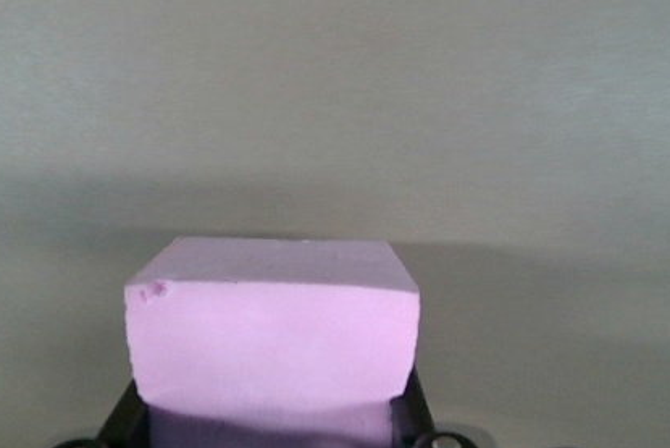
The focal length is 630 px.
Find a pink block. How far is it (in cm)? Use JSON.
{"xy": [273, 348], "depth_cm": 13.3}
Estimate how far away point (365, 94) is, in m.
0.26
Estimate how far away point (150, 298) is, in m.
0.13
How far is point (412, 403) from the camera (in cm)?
13.3
